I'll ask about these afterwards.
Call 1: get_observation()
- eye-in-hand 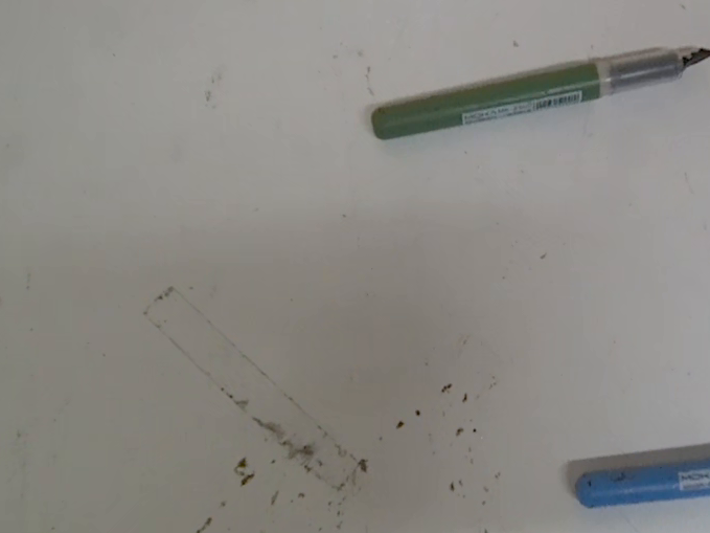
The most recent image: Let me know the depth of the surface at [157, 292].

About 0.247 m

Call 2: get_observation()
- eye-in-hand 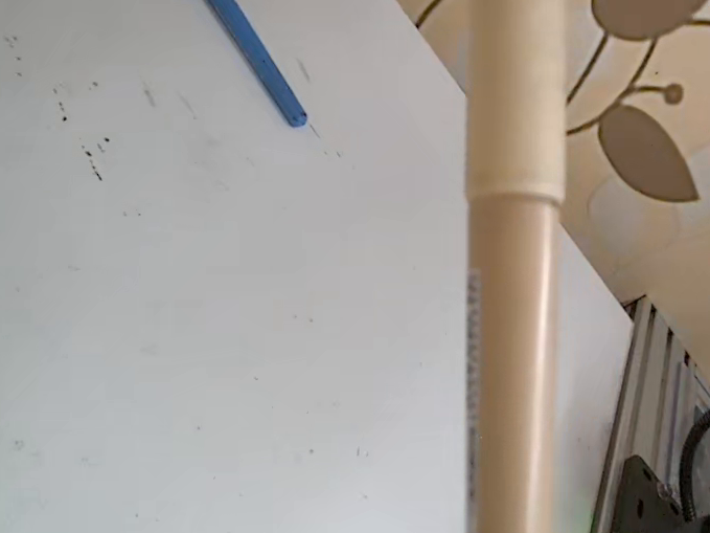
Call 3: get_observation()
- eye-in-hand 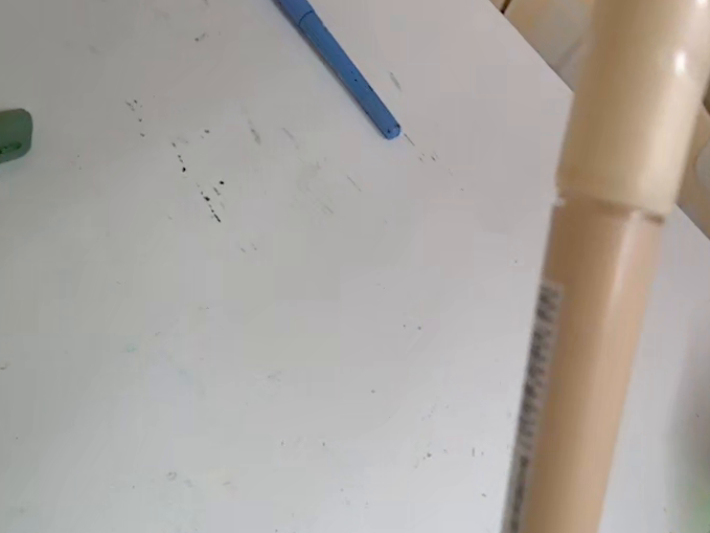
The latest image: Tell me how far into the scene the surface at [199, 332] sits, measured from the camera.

About 0.304 m

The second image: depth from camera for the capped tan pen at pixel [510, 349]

About 0.081 m

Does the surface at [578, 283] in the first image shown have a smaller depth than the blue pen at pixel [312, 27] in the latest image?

Yes

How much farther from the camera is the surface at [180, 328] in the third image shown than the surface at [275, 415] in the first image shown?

0.071 m

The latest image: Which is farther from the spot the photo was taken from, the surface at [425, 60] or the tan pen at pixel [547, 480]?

The surface at [425, 60]

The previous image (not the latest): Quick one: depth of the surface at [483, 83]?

About 0.085 m

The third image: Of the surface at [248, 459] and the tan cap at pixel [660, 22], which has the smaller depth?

The tan cap at pixel [660, 22]

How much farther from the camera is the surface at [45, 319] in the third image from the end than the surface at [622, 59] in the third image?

0.186 m

